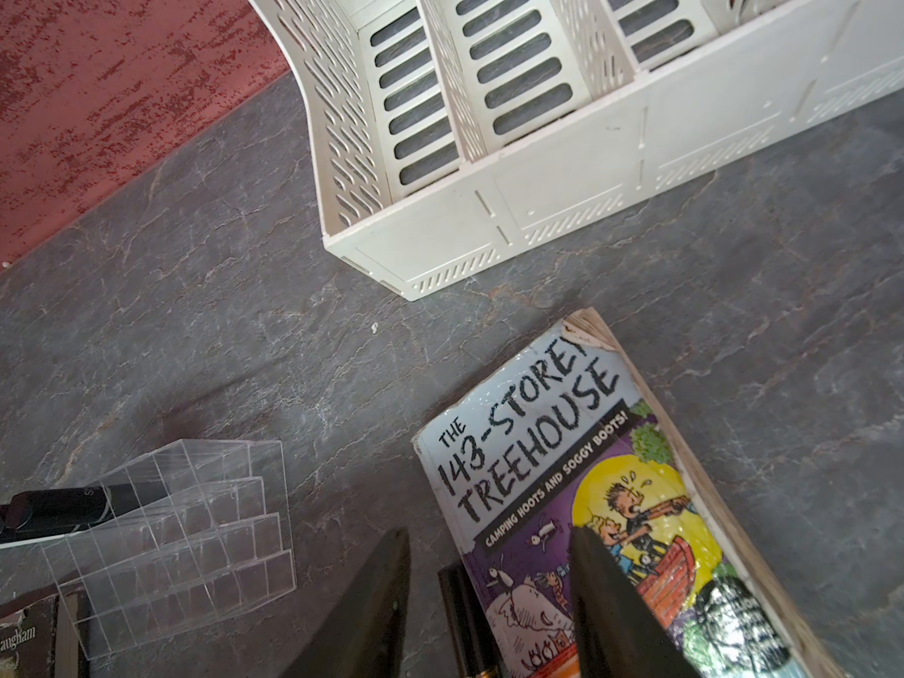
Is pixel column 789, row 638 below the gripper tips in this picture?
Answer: Yes.
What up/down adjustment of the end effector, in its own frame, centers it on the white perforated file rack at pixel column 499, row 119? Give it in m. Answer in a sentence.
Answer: The up/down move of the end effector in its own frame that lines it up with the white perforated file rack at pixel column 499, row 119 is 0.094 metres up.
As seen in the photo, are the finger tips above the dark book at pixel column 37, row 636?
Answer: Yes.
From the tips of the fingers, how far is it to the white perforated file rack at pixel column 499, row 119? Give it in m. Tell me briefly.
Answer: approx 0.268 metres
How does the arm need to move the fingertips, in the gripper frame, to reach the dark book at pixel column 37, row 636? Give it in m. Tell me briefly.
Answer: Estimate: 0.351 metres left, 0.244 metres down and 0.105 metres forward.
